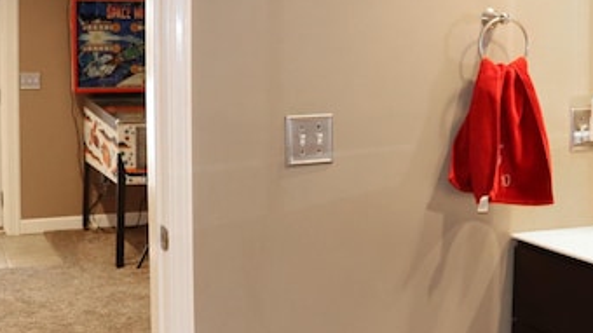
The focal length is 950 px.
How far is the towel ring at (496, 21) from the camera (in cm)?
250.8
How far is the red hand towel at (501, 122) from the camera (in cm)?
243.2
